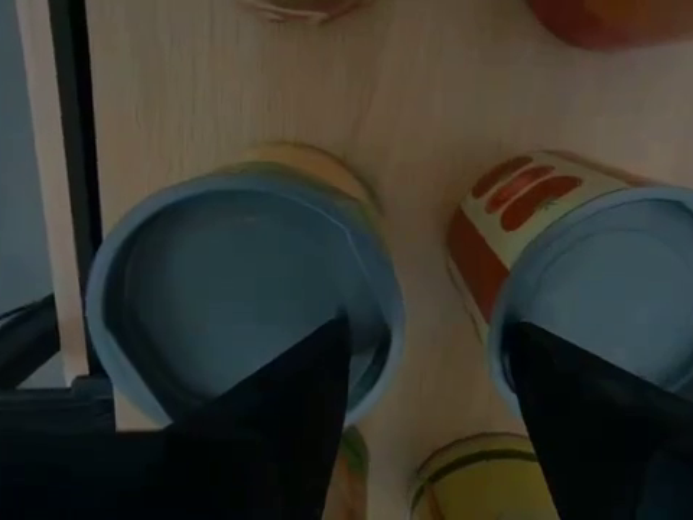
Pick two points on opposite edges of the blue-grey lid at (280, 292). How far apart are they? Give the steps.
True span ~ 6.0 cm
Endpoints: (86, 296), (398, 291)
Apparent span = sqrt((398 - 86)**2 + (296 - 291)**2) = 312 px
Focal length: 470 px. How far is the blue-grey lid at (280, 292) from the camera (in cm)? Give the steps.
Depth = focal length * true span / apparent span = 470 * 6.0 / 312 = 9.0 cm
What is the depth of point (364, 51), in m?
0.132
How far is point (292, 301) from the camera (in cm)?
9.7
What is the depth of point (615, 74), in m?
0.136
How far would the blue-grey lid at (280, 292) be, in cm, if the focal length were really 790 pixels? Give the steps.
Depth = focal length * true span / apparent span = 790 * 6.0 / 312 = 15.2 cm
